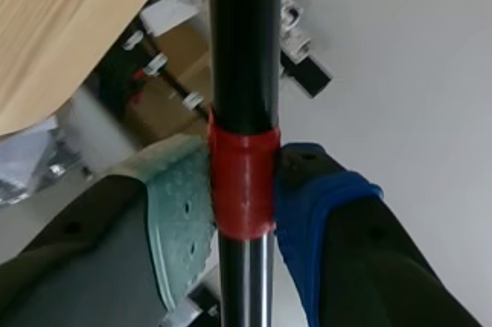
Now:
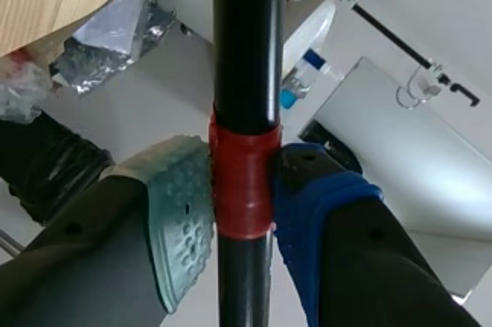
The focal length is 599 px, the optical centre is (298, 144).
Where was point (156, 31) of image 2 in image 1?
[56, 169]
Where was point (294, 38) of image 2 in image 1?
hidden
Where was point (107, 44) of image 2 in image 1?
[3, 175]
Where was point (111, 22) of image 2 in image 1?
[14, 153]
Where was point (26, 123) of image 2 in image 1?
out of view
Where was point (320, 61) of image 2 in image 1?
hidden
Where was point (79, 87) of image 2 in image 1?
out of view
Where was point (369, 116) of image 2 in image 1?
hidden
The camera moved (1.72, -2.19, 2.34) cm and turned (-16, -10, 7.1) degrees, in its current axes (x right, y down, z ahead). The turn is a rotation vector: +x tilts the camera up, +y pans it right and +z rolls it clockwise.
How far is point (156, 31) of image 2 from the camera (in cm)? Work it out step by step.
Match in image 1: (56, 169)
Lens distortion: small
Without the rotation = (56, 169) rotated by (16, 10, -7.1) degrees = (162, 25)
Shift in x = 162 − 156 = 6 px, too small to triangulate
Depth by eye ≈ 213.8 cm
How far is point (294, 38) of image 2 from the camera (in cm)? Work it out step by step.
Match in image 1: hidden, so can't triangulate
Depth by eye ≈ 211.0 cm
